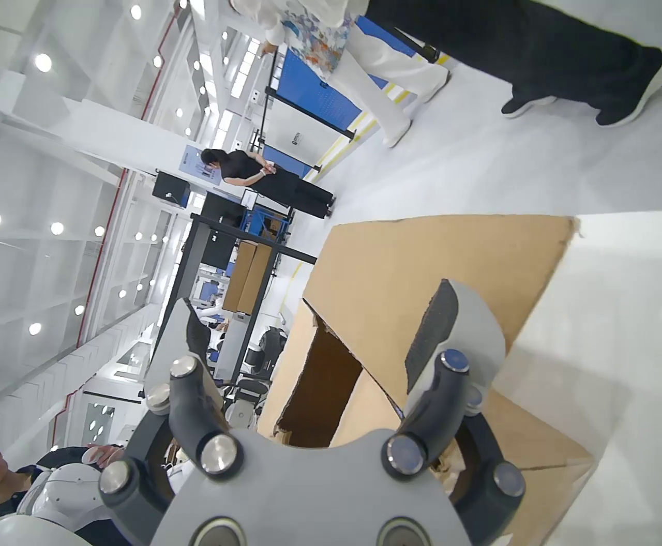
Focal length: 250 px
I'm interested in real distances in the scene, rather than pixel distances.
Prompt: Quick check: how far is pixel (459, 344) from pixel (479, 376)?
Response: I get 1.1 centimeters.

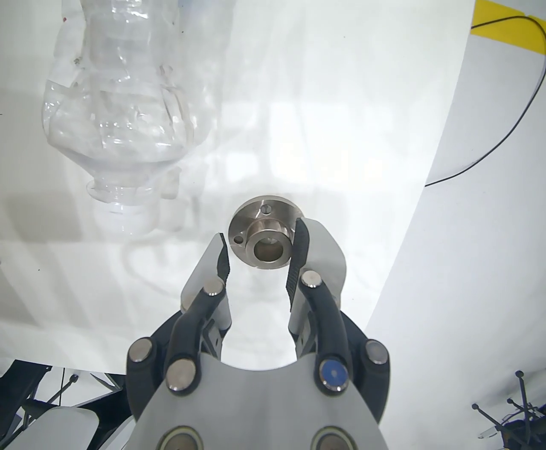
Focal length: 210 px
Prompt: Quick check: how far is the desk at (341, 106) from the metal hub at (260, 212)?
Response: I get 7.8 centimeters.

